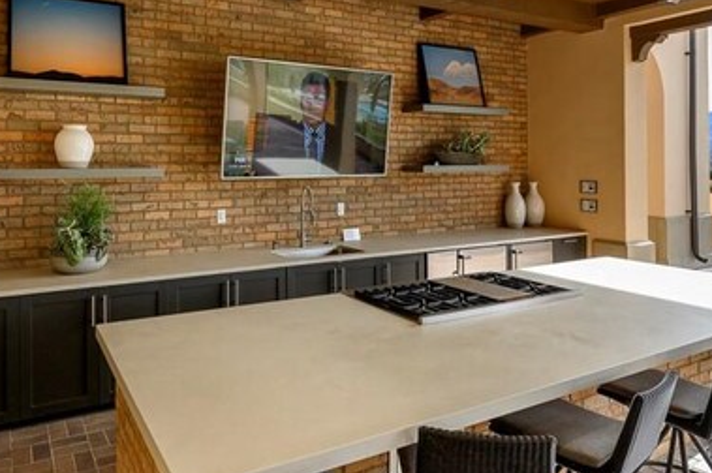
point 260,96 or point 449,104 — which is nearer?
point 260,96

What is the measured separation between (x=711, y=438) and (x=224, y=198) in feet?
10.2

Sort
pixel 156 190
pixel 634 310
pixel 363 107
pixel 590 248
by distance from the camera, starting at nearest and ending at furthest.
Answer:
1. pixel 634 310
2. pixel 156 190
3. pixel 363 107
4. pixel 590 248

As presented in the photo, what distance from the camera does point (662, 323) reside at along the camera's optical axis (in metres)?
2.42

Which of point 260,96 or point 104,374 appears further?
point 260,96

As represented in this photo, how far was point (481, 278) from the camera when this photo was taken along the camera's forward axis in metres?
3.06

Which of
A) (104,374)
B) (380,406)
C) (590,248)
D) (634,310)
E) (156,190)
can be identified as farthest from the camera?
(590,248)

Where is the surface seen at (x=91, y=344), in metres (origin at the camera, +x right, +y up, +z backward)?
(-1.56, -0.63, -3.06)

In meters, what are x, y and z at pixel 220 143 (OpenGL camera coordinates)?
(-1.04, 0.71, -3.96)

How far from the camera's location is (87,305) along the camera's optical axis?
300 centimetres

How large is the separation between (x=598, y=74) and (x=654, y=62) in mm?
2652

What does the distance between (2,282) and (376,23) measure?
144 inches

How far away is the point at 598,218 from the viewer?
5589 millimetres

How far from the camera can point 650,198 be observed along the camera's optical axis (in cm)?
768

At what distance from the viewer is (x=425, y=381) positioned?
1689 millimetres

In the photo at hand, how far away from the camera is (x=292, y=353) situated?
1857mm

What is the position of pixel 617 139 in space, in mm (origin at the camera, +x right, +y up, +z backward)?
(2367, 927, -5366)

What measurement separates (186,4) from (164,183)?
1.34m

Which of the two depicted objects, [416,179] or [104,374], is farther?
[416,179]

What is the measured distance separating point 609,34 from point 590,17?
259mm

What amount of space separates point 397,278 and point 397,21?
239 cm

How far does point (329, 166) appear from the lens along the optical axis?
14.7ft

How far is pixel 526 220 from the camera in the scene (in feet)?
19.5
